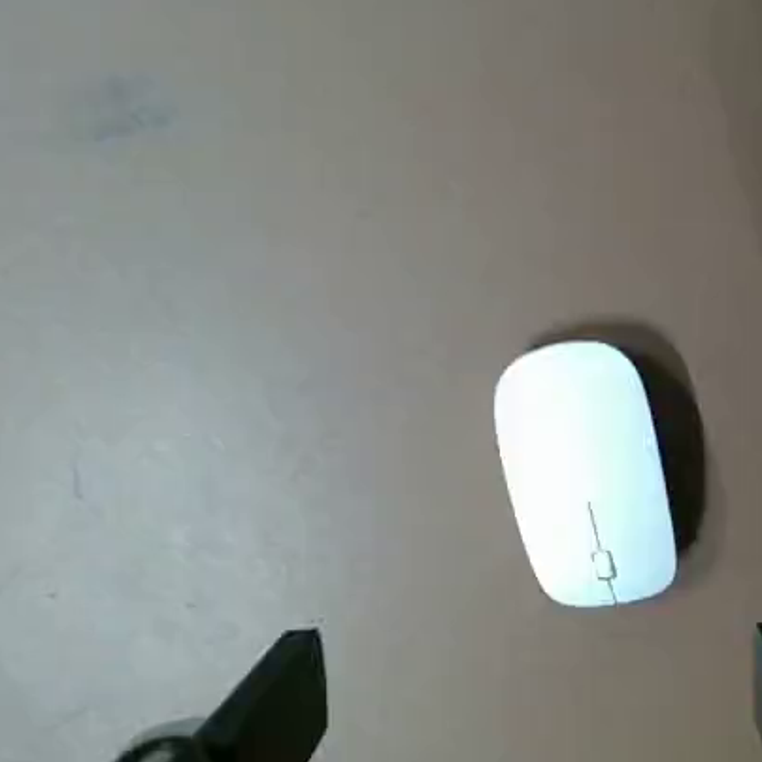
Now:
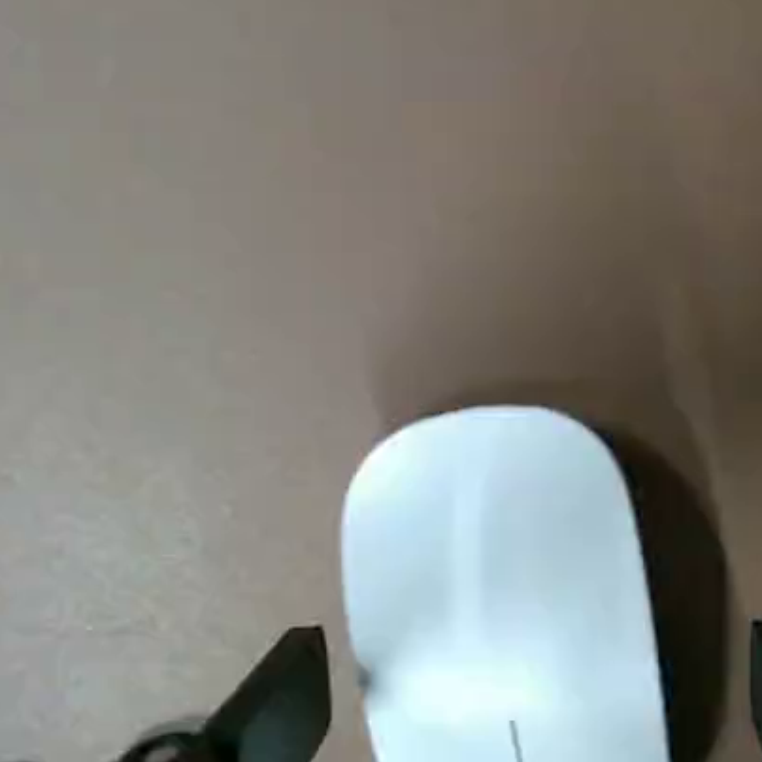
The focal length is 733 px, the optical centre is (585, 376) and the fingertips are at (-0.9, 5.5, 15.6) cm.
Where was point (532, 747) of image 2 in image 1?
[600, 515]
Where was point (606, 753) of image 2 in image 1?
[639, 531]
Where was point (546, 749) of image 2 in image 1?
[607, 519]
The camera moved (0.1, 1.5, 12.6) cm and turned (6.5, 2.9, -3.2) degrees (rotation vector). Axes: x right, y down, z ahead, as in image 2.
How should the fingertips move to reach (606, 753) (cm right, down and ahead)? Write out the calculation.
Same point in image 1: (639, 531)
Lens distortion: small
Without the rotation = (639, 531) rotated by (-6.5, -2.9, 3.2) degrees = (592, 622)
Parallax in y = 622 − 753 = -131 px
Pixels from centre = 622 − 376 = 246 px
Depth = (focal length × move down − pixels from centre × move ahead) ÷ parallax = (733 × 1.5 − 246 × 12.6) ÷ (-131) = (1099.5 − 3099.6) ÷ (-131) = -2000.1 ÷ (-131) = 15.3 cm
Right of the camera = (x − centre x) × depth ÷ focal length = (606 − 585) × 15.3 ÷ 733 = 0.4 cm
Down from the camera = (y − centre y) × depth ÷ focal length = (753 − 376) × 15.3 ÷ 733 = 7.9 cm
Offset = (right, down, depth) − fingertips = (0.4, 7.9, 15.3) − (-0.9, 5.5, 15.6) = (1.3, 2.4, -0.3) cm
Between the fingers? no
